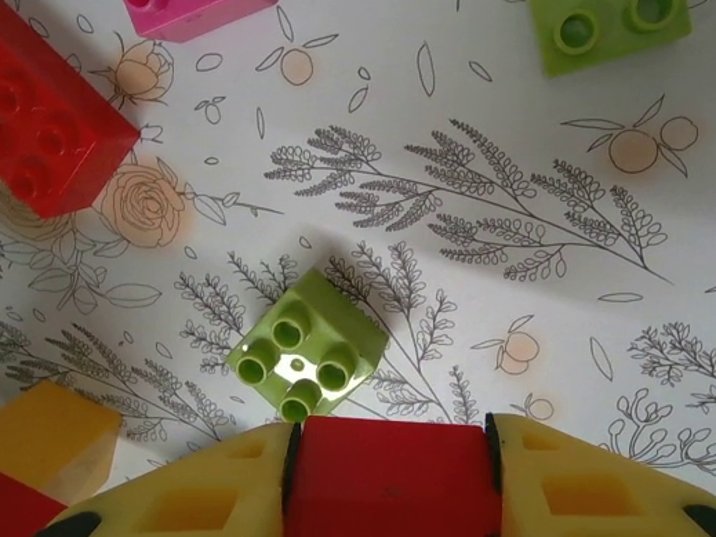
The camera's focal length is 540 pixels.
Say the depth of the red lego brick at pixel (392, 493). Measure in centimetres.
7.8 cm
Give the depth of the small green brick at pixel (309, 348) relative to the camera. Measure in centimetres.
14.5 cm
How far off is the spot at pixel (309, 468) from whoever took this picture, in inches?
3.2 in
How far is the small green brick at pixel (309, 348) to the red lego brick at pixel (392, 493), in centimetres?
7.0 cm
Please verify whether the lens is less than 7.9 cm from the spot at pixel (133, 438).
nope
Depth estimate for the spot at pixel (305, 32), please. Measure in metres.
0.140 m
